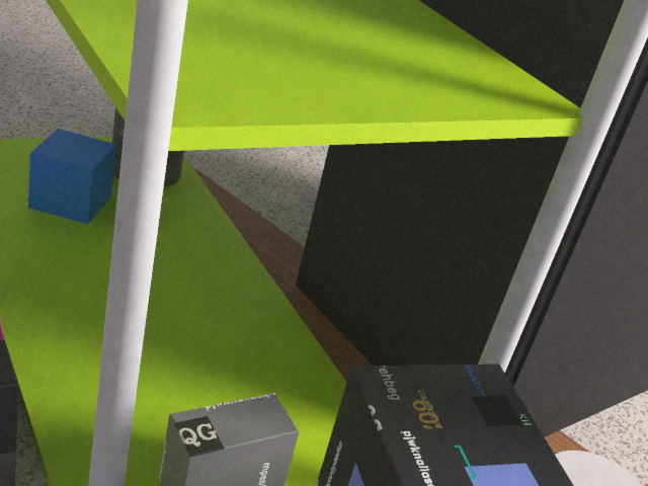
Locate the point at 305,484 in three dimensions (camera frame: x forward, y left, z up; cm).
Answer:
(53.5, 1.2, -15.1)

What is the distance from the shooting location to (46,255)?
676 mm

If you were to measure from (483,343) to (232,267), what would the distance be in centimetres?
24.4

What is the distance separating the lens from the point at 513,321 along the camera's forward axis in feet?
1.496

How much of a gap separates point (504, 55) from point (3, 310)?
386 millimetres

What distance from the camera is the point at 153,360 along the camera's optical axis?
60.0 cm

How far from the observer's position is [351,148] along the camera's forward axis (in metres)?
0.639

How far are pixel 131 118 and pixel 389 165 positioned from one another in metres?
0.341

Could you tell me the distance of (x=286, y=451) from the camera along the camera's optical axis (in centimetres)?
49.8

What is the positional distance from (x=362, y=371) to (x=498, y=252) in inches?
8.32

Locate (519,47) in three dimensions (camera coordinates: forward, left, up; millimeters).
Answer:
(498, -115, 115)

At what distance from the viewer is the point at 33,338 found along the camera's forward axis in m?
0.594

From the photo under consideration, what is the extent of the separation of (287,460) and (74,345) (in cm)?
18.6

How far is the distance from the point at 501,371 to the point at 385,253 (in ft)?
0.855

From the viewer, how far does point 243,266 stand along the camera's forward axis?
2.366 feet

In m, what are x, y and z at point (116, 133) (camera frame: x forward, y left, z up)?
(0.770, 0.186, 0.099)

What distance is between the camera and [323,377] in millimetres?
624

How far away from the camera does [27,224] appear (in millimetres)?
707
